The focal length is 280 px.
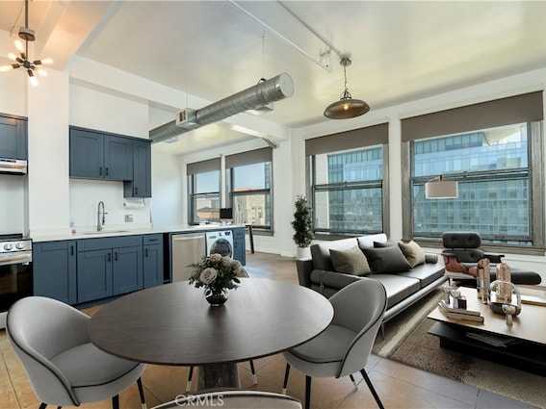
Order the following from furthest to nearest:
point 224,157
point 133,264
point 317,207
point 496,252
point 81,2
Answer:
point 224,157 → point 317,207 → point 496,252 → point 133,264 → point 81,2

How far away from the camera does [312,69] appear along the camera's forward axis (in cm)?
414

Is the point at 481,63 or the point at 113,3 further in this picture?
the point at 481,63

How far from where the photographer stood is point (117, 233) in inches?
146

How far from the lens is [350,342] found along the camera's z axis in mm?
1645

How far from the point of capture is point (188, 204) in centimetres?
1009

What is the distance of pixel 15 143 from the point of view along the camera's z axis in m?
3.24

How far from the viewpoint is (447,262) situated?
4.42 metres

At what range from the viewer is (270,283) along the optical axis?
201cm

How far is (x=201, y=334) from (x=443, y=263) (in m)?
4.23

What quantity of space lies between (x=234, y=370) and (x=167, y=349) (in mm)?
590

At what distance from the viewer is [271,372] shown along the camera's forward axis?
7.15 feet

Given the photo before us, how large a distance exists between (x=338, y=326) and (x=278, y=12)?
3.00 metres

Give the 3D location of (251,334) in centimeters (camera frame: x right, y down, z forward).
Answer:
(-9, 54, 118)

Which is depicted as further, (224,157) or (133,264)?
(224,157)

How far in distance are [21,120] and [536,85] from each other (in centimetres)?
711

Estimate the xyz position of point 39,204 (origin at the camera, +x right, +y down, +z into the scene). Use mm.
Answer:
(-2915, 1, 3410)

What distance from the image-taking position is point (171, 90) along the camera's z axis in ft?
15.3

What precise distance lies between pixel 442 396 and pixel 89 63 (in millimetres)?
5140

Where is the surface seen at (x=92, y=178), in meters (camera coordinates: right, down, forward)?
(-2.59, -0.37, 3.98)

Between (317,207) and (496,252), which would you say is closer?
(496,252)

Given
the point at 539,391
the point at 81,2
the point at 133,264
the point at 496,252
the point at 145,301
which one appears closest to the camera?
the point at 145,301

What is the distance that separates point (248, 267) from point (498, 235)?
447cm
